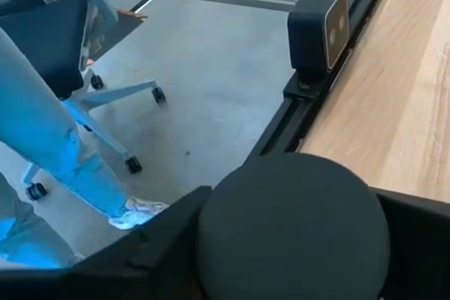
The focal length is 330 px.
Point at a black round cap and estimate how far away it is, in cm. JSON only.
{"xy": [289, 232], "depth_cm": 7.7}
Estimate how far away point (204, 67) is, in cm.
160.9
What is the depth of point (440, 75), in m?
0.235
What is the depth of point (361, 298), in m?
0.070
